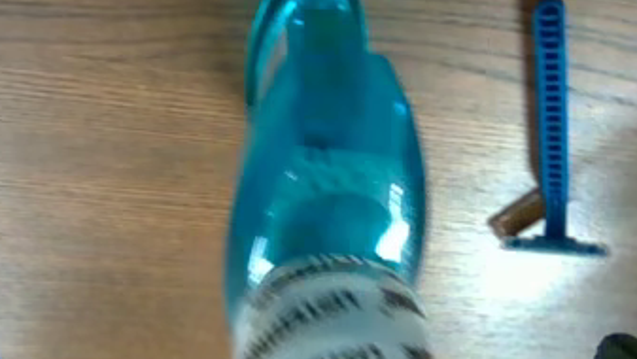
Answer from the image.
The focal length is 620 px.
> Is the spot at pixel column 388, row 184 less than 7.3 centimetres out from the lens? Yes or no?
No
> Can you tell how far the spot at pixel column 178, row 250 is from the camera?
About 27.4 centimetres
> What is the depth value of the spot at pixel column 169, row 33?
About 22.4 centimetres
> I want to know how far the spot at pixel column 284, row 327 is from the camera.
About 8.8 centimetres
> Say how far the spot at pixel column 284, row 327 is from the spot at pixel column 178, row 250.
About 19.5 centimetres
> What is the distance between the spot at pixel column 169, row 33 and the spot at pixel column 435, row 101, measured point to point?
About 10.6 centimetres
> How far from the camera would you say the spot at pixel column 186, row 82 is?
About 23.4 centimetres
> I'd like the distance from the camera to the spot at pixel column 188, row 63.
About 23.0 centimetres
